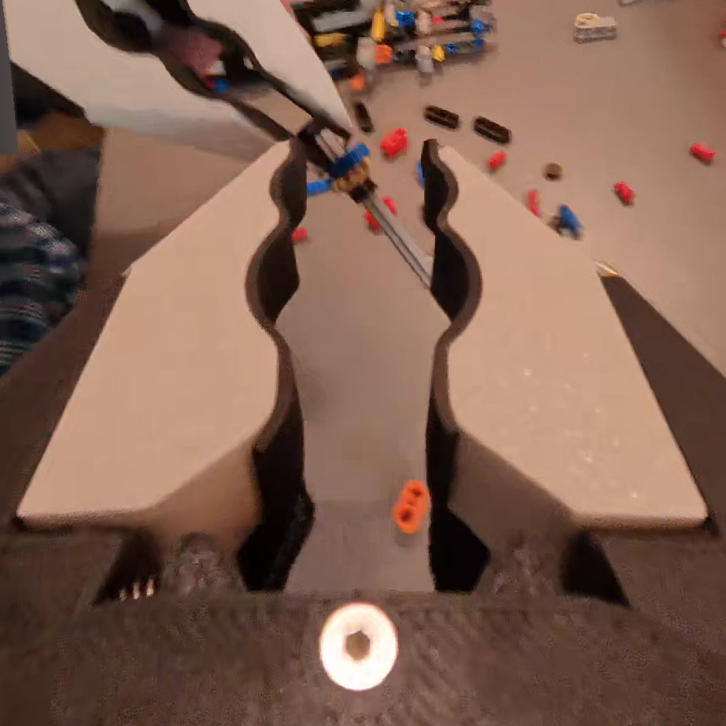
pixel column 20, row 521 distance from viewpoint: 6.8 cm.
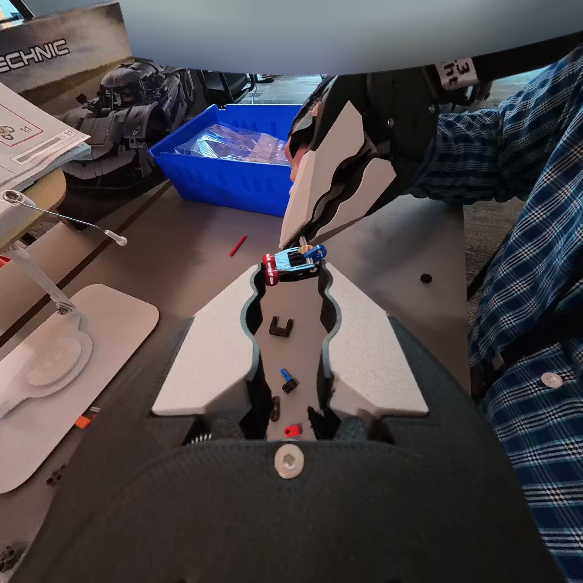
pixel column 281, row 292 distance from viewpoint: 34.0 cm.
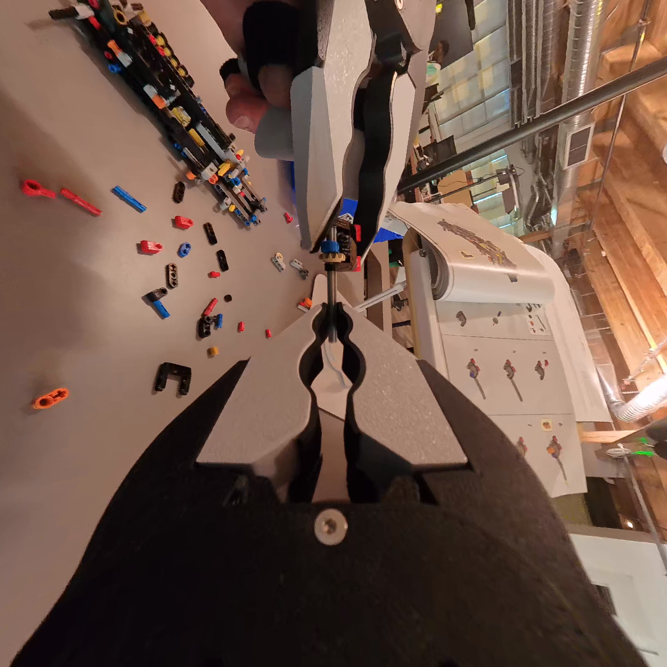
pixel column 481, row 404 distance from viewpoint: 34.4 cm.
